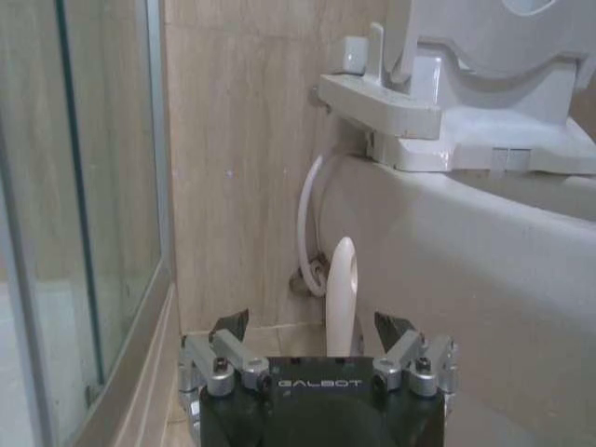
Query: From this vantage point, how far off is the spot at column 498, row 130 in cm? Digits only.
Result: 51.4
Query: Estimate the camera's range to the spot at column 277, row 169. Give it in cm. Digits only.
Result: 78.5
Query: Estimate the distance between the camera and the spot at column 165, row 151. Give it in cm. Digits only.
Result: 67.3
